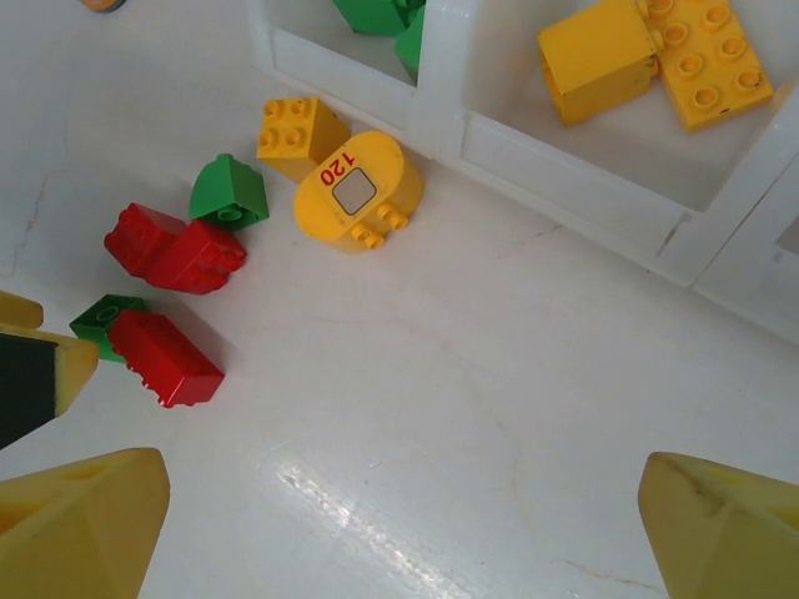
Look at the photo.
Seen from the camera, would moving leftward make the gripper's sideways miss of the green lego @ (229,196) worse? no
If the gripper moved left, as seen from its wrist camera, would that carry it toward the green lego @ (229,196)? yes
Suppose the yellow brick @ (301,130) were carried across to the other side of the gripper. Would the gripper then be to the left of it, as the camera sees it? yes
